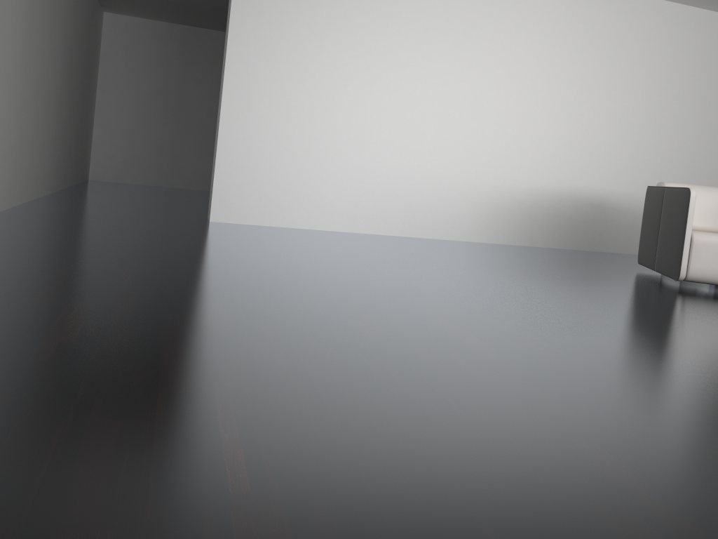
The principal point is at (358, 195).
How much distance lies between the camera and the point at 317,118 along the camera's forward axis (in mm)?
5129

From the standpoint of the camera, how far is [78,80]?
681cm

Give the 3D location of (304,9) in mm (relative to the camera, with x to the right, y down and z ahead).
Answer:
(-443, -1513, 5032)

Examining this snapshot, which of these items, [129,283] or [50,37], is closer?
[129,283]

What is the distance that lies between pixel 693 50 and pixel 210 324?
5.94 meters

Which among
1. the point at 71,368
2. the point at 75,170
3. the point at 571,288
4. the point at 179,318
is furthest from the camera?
the point at 75,170

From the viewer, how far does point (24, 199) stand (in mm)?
4817

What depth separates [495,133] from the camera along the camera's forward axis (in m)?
5.60

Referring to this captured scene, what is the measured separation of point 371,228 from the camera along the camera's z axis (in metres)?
5.33

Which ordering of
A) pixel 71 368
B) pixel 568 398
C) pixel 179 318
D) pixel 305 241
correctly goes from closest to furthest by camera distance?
pixel 71 368 < pixel 568 398 < pixel 179 318 < pixel 305 241

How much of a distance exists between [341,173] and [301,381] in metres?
3.71

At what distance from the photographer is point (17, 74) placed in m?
4.26

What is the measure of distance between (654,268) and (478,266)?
140 cm

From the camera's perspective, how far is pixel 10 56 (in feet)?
13.3

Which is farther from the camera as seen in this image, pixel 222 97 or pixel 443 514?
pixel 222 97

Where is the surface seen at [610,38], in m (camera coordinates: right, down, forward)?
(2.39, -1.49, 5.87)

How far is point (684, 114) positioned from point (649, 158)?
597 mm

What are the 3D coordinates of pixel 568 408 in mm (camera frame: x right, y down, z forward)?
(537, 545, 1583)

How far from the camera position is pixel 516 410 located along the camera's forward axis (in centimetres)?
153

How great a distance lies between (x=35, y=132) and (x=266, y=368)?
4202mm

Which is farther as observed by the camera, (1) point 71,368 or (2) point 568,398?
(2) point 568,398

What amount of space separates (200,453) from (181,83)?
8.05 metres

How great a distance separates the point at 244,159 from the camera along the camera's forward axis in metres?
4.98
